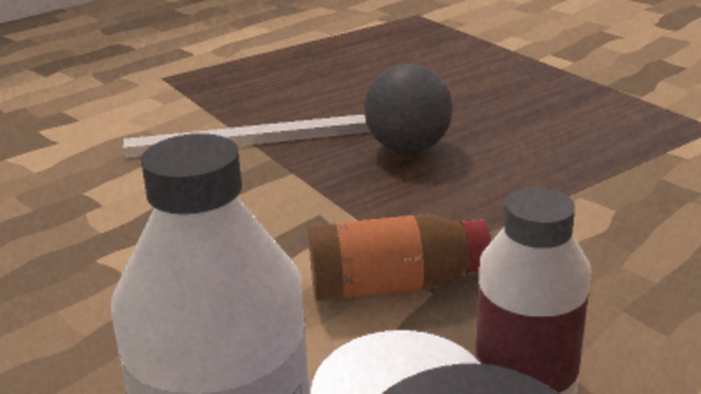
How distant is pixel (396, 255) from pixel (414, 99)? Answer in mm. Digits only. 169
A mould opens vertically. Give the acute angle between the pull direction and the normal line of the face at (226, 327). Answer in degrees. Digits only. 61
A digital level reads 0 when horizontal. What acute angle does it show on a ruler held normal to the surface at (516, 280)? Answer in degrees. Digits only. 30
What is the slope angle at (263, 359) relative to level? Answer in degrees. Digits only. 90
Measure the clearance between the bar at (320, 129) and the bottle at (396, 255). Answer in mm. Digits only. 183
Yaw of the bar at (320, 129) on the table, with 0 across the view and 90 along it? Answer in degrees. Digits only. 10
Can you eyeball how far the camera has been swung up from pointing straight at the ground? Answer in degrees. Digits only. 60
